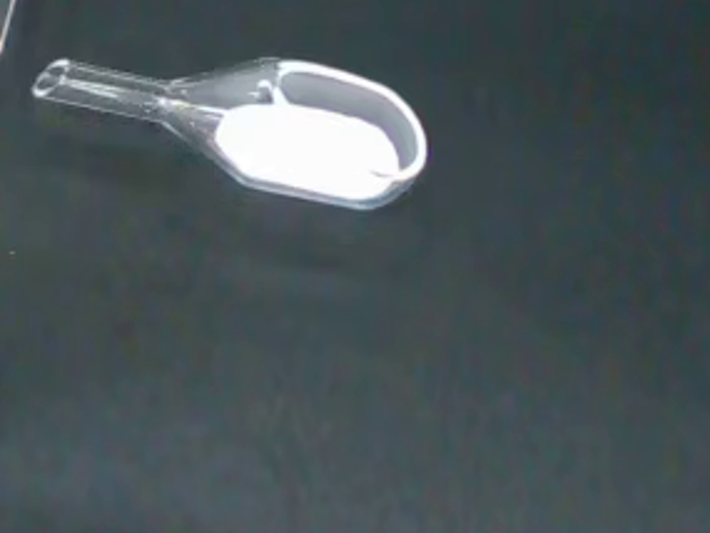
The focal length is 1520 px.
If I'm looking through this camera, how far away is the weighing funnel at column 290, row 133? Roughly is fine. approx. 0.41 m
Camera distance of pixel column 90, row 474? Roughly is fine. approx. 0.36 m
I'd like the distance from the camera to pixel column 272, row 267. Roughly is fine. approx. 0.40 m
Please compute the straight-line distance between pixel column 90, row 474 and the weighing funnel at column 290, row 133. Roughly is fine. approx. 0.11 m
